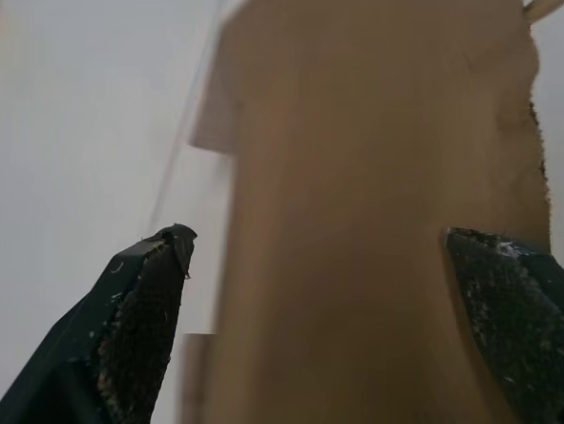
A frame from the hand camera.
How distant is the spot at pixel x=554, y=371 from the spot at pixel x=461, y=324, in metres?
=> Best guess: 0.028 metres.
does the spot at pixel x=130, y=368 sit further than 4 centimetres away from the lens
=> Yes.
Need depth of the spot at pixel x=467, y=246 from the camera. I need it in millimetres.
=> I'd say 90 millimetres.
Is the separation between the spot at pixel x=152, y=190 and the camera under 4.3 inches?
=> No.
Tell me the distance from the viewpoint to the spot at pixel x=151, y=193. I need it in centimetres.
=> I'd say 25.8 centimetres.
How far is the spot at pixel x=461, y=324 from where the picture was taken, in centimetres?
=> Roughly 8.9 centimetres from the viewpoint.
